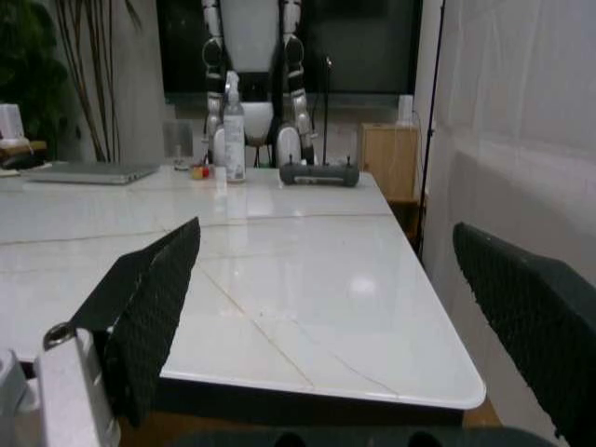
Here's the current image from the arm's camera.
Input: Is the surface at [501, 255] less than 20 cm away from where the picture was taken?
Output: Yes
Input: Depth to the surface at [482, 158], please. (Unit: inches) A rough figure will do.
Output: 51
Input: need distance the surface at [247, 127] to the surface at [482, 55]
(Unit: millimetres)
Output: 1054
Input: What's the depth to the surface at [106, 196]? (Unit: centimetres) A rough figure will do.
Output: 71
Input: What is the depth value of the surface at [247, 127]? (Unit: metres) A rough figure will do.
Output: 1.08
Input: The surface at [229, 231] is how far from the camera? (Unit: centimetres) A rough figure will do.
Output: 53
